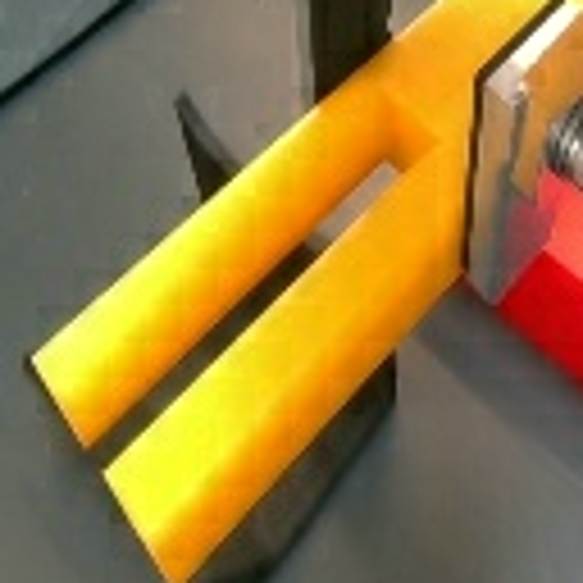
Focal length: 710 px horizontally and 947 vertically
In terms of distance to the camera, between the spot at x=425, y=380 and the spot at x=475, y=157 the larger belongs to the spot at x=425, y=380.
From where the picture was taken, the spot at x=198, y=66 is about 45 cm away.
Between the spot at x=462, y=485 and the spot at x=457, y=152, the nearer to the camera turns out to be the spot at x=457, y=152.
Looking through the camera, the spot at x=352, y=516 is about 30 cm away.
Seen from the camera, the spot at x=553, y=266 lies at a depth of 28 cm.
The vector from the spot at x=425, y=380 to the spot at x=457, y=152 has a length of 19 cm.
